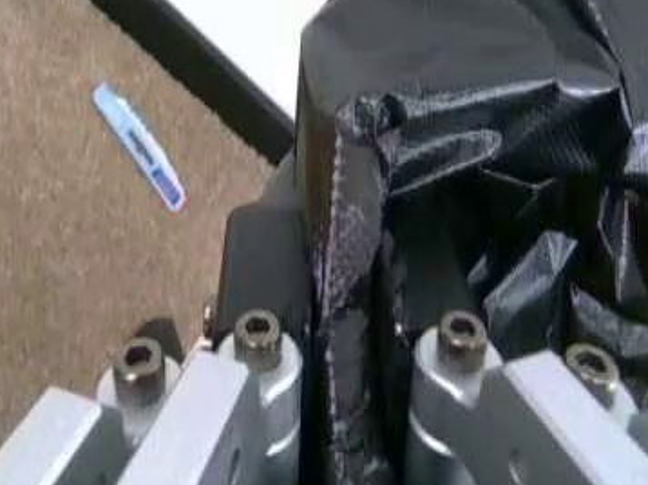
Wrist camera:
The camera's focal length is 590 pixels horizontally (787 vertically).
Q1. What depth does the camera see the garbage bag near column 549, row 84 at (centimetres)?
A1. 11.1 cm

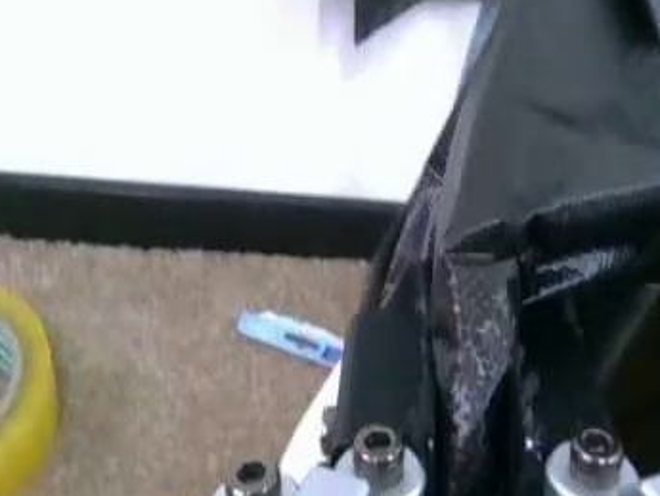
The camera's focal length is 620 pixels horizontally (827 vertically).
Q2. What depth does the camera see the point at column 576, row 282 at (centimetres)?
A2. 10.8 cm

